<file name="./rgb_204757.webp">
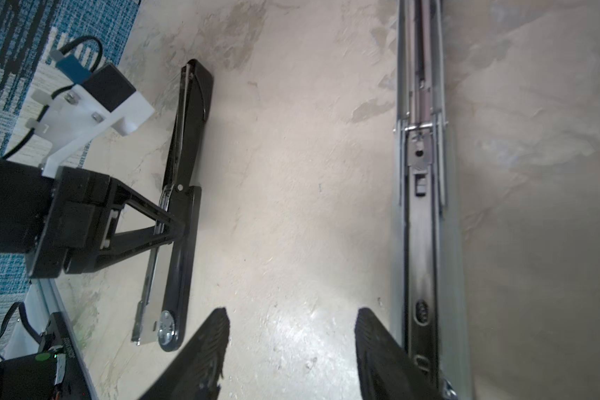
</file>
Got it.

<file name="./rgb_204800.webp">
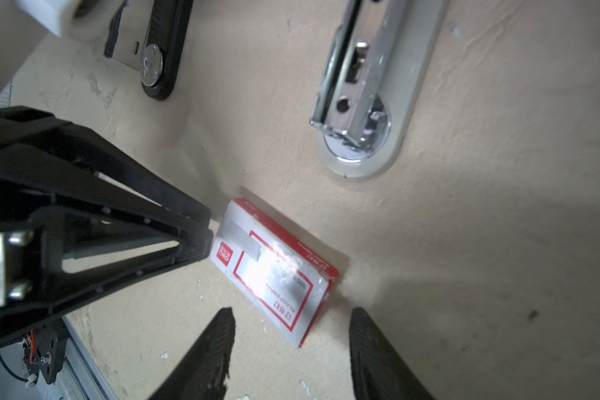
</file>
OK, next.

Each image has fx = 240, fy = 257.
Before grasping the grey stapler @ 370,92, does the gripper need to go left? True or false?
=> false
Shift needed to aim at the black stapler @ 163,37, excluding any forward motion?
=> The end effector points straight at the black stapler @ 163,37 after shifting 91 millimeters left and 103 millimeters up.
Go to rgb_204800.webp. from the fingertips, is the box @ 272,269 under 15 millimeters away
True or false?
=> false
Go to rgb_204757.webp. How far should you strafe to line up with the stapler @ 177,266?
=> For the fingers to line up with the stapler @ 177,266, the hand should shift 113 millimeters left.
